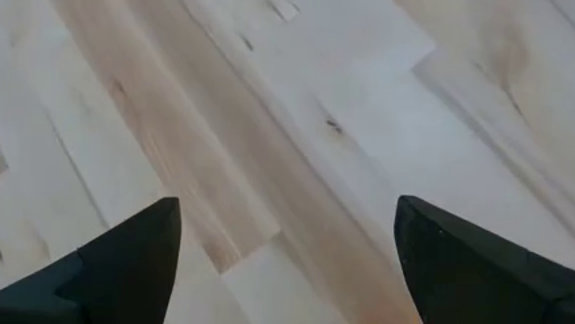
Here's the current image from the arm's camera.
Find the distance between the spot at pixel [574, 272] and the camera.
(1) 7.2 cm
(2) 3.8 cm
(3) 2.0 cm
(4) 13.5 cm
1
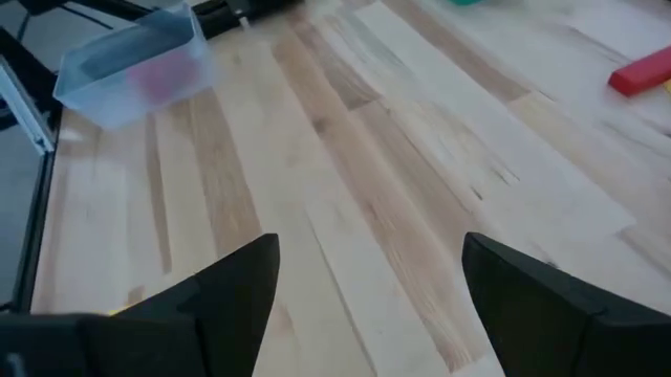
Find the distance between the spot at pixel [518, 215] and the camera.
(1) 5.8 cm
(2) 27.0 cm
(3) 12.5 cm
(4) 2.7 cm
2
